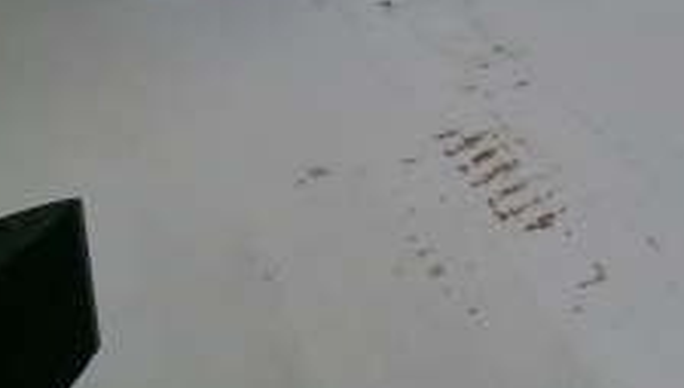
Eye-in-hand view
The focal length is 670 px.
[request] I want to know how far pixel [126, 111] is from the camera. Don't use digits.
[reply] three hundred forty-two millimetres
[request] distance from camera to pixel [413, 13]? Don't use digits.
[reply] three hundred ninety-six millimetres
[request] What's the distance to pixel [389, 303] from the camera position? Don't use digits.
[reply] two hundred sixty-six millimetres
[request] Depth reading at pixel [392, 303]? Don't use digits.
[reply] two hundred sixty-six millimetres
